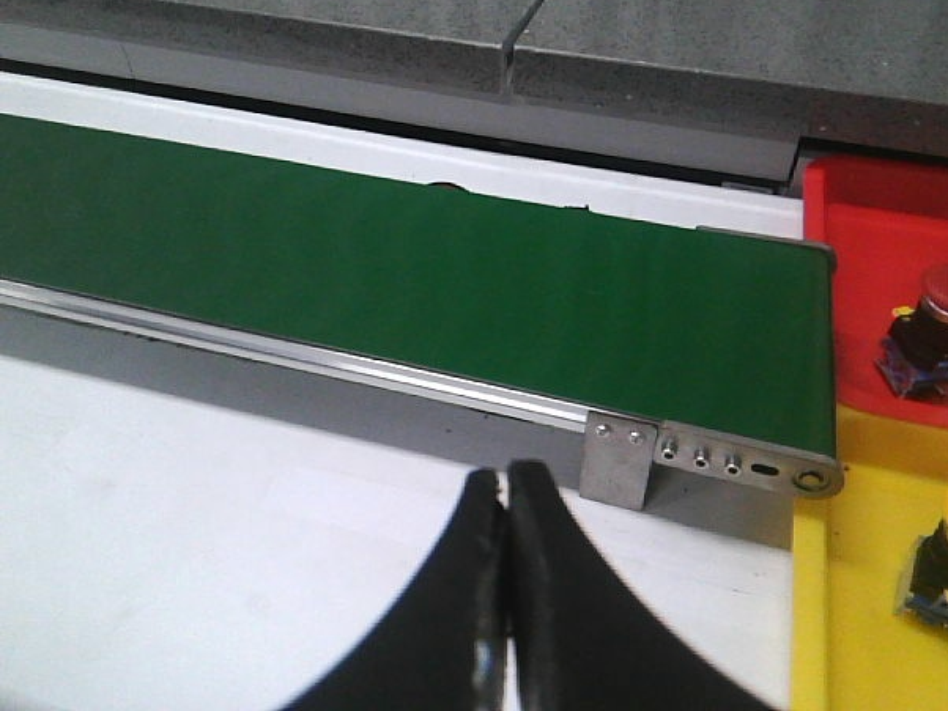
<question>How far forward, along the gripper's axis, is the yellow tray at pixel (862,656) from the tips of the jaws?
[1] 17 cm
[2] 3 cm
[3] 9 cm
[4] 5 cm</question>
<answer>1</answer>
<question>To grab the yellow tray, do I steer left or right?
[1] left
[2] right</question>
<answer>2</answer>
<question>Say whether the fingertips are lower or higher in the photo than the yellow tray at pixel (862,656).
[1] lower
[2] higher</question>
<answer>2</answer>
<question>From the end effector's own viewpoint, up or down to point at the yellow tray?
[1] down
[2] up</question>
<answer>1</answer>
